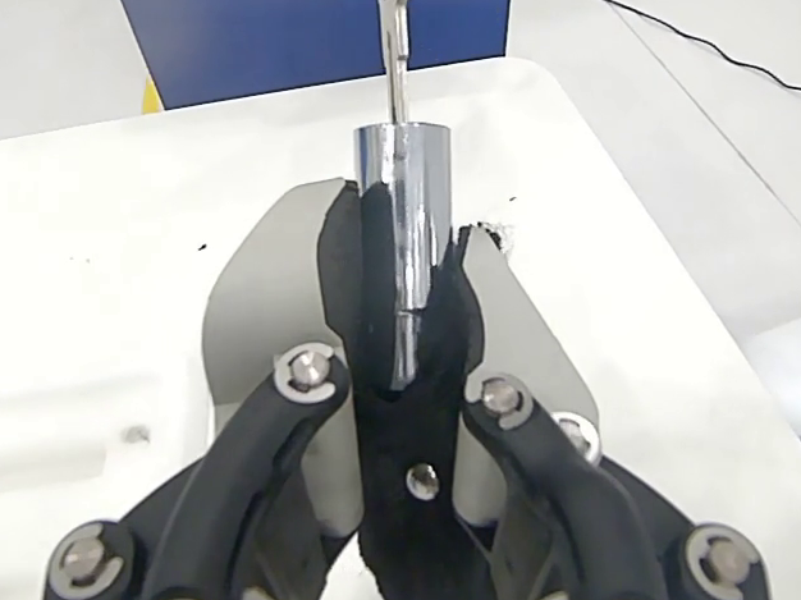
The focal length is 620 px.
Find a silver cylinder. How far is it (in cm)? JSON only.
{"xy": [404, 178], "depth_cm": 11.6}
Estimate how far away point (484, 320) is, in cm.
10.1
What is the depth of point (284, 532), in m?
0.080
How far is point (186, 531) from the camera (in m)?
0.069
